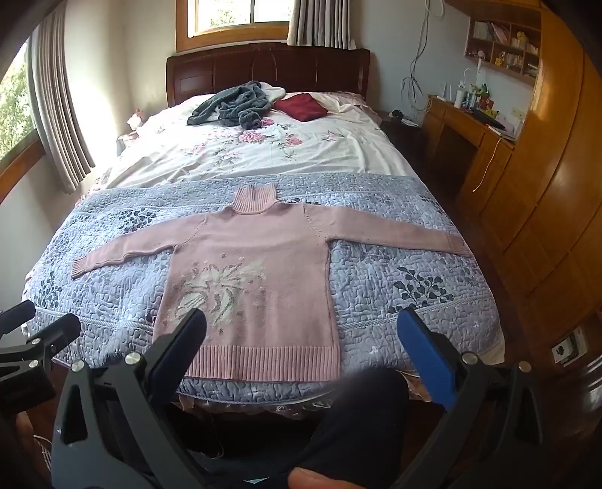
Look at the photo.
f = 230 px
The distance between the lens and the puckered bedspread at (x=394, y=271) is 23.1 inches.
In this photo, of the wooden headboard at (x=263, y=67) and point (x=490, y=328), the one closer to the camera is point (x=490, y=328).
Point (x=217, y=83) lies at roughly 59.9 inches from the camera.
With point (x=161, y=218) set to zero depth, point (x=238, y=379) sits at -12.5 inches.
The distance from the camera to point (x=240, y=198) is 32.4 inches.
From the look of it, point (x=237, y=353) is 17.4 inches from the camera.
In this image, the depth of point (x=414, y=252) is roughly 24.8 inches.
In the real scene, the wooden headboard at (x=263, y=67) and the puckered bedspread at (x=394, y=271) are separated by 74.9 inches, point to point.
